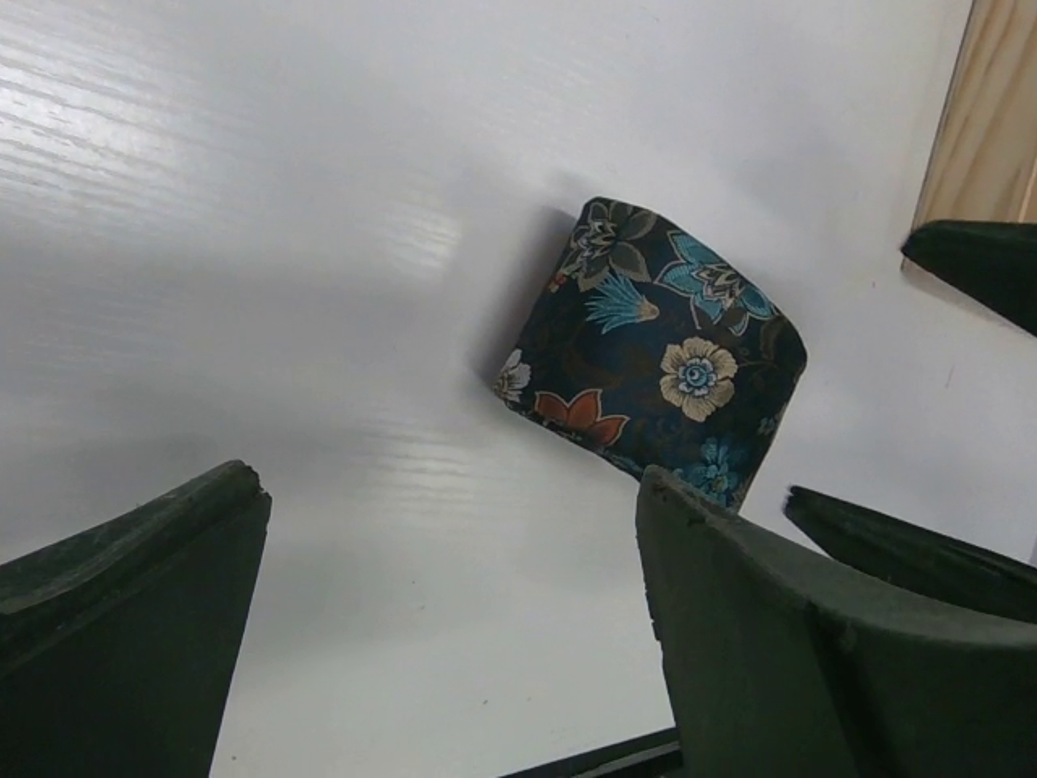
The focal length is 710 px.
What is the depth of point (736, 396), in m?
0.213
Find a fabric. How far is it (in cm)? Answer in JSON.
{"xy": [658, 357], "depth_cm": 20.4}
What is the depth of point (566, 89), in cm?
23.3
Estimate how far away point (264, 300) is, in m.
0.190
